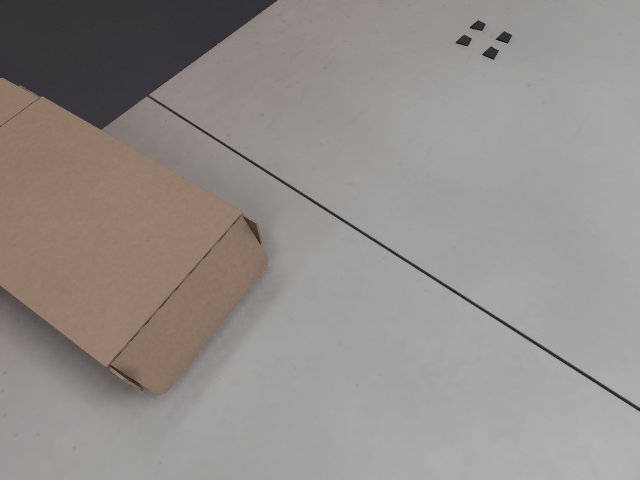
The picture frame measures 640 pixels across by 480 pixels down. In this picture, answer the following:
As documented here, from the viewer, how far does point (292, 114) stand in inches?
26.72

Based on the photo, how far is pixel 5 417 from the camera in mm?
464

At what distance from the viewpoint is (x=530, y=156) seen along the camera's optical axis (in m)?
0.64

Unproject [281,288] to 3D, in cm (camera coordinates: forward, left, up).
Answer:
(53.6, 4.6, -5.8)

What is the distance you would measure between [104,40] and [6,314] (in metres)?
1.78

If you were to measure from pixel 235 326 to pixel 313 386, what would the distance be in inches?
4.38

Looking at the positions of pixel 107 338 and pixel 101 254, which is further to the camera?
pixel 101 254

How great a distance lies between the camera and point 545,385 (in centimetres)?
48.0

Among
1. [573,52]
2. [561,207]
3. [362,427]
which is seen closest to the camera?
[362,427]

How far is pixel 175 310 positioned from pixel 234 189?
214 millimetres

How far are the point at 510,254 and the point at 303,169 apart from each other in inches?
11.49

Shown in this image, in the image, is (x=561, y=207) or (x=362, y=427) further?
(x=561, y=207)

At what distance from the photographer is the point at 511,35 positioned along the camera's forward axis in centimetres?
76.7

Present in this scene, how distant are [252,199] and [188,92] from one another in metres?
0.23

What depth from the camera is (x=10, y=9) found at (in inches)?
80.09

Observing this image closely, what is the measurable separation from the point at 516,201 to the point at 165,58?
5.604ft

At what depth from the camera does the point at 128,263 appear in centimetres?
45.7

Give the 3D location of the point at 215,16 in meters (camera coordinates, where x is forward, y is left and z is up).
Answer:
(2.010, 0.466, 0.997)

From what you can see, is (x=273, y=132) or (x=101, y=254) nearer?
(x=101, y=254)

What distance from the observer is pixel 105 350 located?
41.2cm

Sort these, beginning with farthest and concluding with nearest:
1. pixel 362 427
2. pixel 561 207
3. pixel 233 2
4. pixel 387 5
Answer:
pixel 233 2 > pixel 387 5 > pixel 561 207 > pixel 362 427

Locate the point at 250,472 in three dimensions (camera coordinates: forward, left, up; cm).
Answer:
(43.9, 6.8, -22.6)

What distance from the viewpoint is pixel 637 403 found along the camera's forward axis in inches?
18.56
